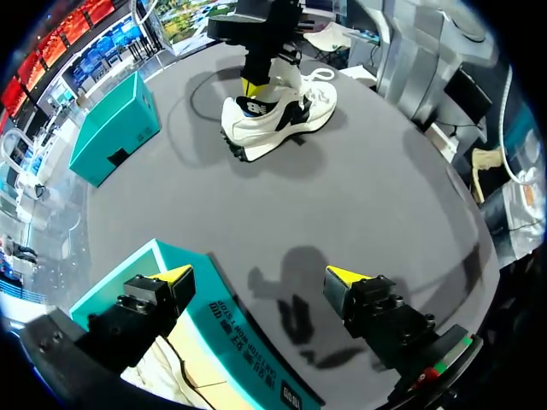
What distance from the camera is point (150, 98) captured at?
50.1cm

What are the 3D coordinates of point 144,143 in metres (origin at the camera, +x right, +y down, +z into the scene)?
(-0.363, -0.179, 0.422)

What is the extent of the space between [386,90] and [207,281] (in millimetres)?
958

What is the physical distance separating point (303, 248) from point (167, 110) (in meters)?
0.576

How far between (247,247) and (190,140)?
0.296m

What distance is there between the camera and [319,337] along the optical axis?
0.721ft

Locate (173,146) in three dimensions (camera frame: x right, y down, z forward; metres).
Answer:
(-0.240, -0.147, 0.397)

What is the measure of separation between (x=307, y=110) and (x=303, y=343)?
1.383 feet

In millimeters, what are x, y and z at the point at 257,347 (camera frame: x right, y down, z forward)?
(-15, 199, 194)

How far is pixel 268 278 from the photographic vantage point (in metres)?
0.266

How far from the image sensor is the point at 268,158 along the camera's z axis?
0.348 metres

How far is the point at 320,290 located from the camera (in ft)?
0.820

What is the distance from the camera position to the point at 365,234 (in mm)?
273

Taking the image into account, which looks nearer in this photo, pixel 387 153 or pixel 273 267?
pixel 273 267

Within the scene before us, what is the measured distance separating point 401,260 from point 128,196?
0.611m

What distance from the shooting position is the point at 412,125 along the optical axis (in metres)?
0.351

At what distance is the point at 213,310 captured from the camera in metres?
0.174

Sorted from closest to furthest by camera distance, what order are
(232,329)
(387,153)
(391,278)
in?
(232,329) → (391,278) → (387,153)

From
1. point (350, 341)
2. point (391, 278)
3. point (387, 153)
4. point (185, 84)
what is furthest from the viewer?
point (185, 84)

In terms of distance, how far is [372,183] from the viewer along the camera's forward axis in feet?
1.001

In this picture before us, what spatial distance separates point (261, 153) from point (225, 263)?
214 mm

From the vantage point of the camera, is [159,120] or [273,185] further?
[159,120]

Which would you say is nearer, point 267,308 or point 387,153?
point 267,308
